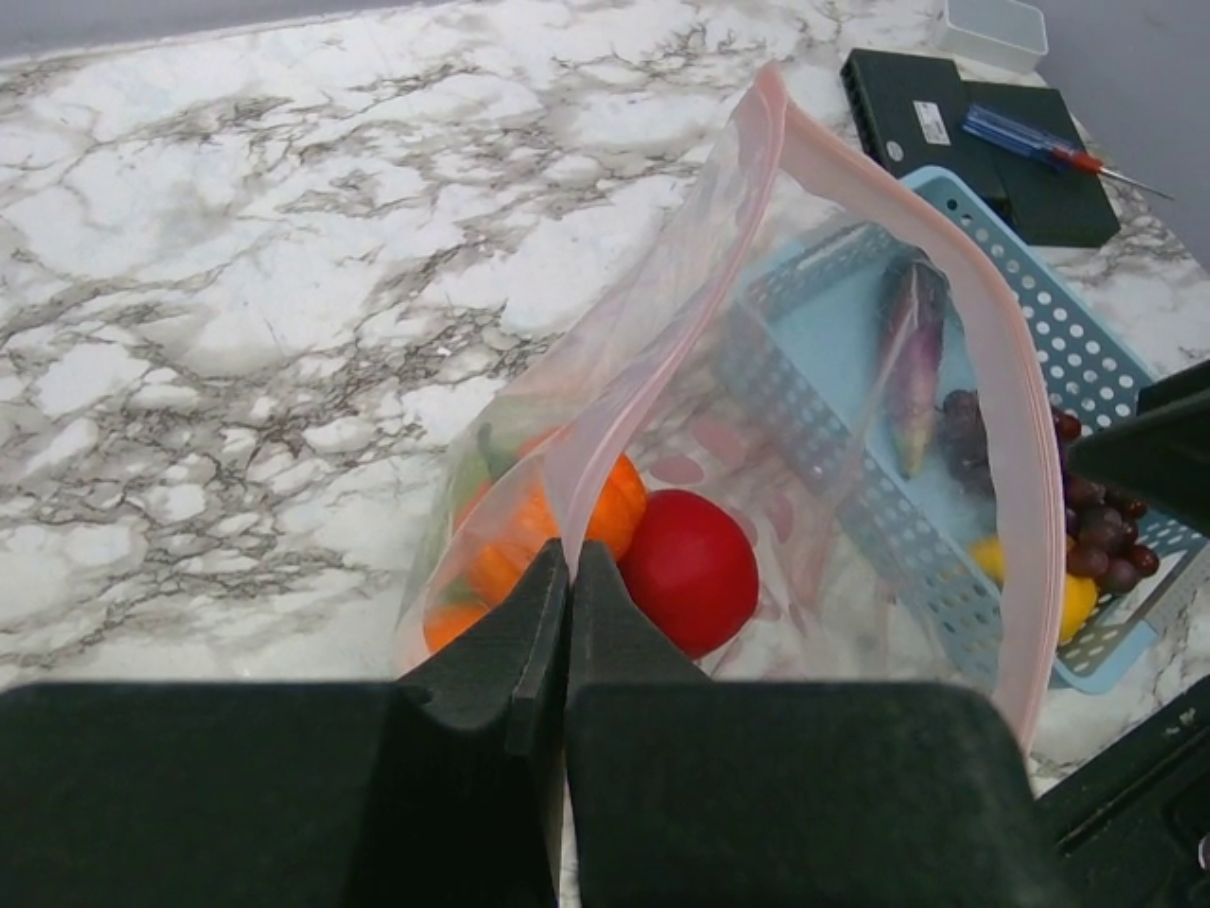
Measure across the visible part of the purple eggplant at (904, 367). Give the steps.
Real span ~ 3.9 cm
Opposite edges: (881, 365), (938, 371)
Span in the image = sqrt((938 - 881)**2 + (371 - 365)**2) = 57 px
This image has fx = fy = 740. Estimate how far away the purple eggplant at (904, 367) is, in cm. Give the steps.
Distance from the camera = focal length * real span / span in the image = 740 * 3.9 / 57 = 50.6 cm
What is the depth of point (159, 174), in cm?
48.4
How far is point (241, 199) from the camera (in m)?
0.49
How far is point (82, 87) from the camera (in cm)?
50.0
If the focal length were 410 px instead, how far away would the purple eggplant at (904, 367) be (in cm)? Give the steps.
Distance from the camera = focal length * real span / span in the image = 410 * 3.9 / 57 = 28.1 cm
